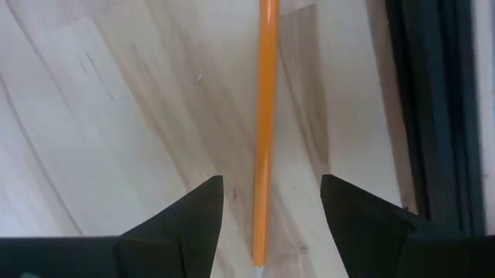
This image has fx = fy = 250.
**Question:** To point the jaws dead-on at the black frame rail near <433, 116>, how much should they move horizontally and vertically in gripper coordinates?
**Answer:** Move 0.068 metres right and 0.028 metres up.

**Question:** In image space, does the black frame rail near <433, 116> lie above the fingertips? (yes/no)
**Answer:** Yes.

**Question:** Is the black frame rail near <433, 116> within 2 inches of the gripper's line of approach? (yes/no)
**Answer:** no

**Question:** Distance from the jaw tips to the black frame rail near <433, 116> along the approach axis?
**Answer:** Around 0.008 metres forward.

